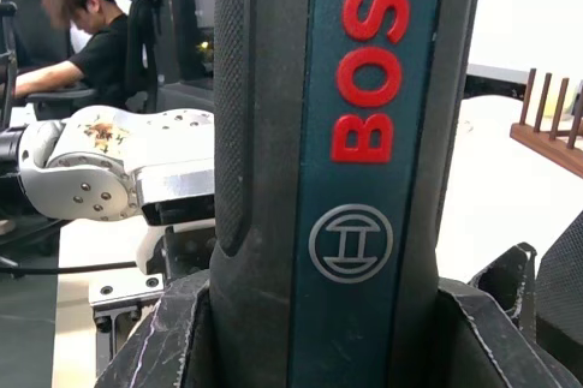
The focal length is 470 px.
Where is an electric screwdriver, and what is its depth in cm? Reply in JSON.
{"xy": [341, 42], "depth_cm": 5.8}
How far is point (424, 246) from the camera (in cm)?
6.8
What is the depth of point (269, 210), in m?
0.06
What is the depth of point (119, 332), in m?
0.19
